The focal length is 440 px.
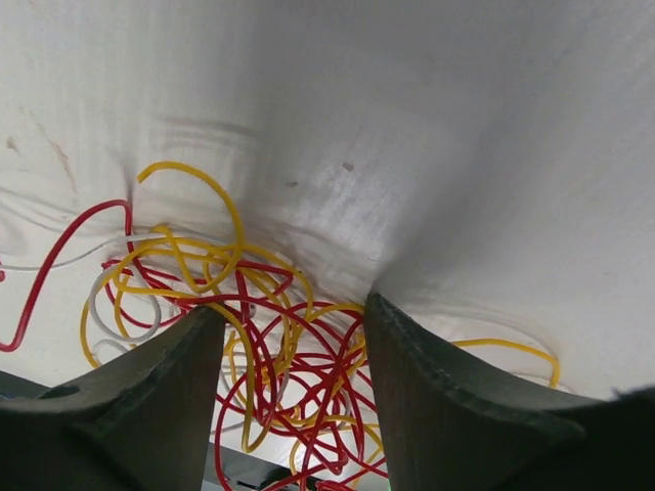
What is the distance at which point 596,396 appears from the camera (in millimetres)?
169

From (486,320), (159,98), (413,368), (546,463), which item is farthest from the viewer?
(486,320)

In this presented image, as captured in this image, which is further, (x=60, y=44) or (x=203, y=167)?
(x=203, y=167)

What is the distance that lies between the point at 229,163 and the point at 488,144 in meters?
0.06

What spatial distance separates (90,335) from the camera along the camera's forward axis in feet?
0.71

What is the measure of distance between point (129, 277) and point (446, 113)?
12.7 centimetres

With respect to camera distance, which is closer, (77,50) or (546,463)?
(546,463)

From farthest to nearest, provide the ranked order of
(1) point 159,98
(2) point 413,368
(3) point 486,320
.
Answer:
1. (3) point 486,320
2. (1) point 159,98
3. (2) point 413,368

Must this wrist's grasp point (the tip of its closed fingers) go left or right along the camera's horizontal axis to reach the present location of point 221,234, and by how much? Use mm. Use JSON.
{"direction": "left", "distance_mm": 23}

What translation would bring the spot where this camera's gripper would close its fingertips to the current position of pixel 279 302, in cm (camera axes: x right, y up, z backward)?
(-0.5, 0.0, -0.3)

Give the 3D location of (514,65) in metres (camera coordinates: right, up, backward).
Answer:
(0.036, 0.035, -0.088)

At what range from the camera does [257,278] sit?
147mm

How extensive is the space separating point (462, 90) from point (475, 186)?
26 millimetres

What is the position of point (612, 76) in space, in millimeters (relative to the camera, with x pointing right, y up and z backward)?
(53, 32, -86)

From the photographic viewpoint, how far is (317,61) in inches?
3.68

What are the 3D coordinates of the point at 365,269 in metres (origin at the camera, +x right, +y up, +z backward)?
(0.012, -0.008, -0.140)

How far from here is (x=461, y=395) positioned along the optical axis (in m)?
0.07

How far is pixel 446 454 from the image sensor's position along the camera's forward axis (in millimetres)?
65

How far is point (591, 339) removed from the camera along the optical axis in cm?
14.5

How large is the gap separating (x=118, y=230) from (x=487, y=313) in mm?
126

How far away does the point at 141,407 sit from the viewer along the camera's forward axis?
0.208 ft

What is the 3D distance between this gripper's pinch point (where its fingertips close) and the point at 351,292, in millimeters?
19

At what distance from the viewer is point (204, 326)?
109 mm

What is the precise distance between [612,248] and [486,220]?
32 millimetres

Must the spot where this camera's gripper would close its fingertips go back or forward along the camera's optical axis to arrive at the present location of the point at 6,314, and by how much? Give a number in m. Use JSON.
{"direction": "forward", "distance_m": 0.068}

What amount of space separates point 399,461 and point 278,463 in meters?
0.25

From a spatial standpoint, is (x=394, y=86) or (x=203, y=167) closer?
(x=394, y=86)
